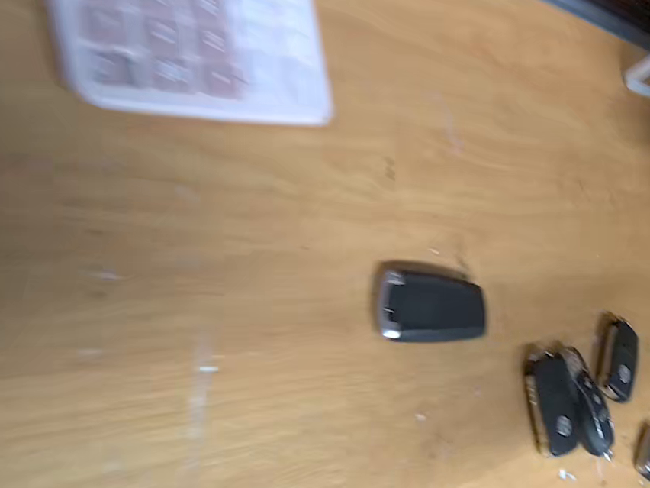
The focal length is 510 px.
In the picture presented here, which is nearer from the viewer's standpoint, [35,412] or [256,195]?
[35,412]

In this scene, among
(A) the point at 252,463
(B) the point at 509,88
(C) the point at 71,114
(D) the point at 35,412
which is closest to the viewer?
(D) the point at 35,412

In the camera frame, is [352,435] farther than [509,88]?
No

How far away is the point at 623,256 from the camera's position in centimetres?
43.6

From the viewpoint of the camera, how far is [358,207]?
32.2 centimetres

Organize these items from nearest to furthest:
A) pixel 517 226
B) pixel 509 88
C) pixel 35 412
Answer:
pixel 35 412 → pixel 517 226 → pixel 509 88

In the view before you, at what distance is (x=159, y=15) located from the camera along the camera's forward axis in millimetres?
286

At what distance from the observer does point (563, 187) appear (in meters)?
0.422

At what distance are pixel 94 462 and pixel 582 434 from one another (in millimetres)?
289

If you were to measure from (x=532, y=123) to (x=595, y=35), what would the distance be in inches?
7.43

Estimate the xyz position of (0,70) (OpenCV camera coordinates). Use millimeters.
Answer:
(-124, -64, 269)

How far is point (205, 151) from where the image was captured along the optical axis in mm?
294

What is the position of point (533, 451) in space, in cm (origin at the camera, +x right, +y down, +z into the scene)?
(14.1, 13.5, 32.2)

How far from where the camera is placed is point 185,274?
0.270 meters

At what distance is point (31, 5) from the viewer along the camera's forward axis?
0.283 m

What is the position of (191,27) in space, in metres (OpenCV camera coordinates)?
(-0.058, -0.096, 0.291)

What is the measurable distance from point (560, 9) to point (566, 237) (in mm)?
241

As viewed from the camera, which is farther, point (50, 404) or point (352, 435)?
point (352, 435)

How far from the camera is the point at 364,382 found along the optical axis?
289 millimetres

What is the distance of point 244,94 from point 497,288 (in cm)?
19.5

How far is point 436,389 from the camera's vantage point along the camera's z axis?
12.05 inches

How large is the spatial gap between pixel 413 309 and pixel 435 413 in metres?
0.062
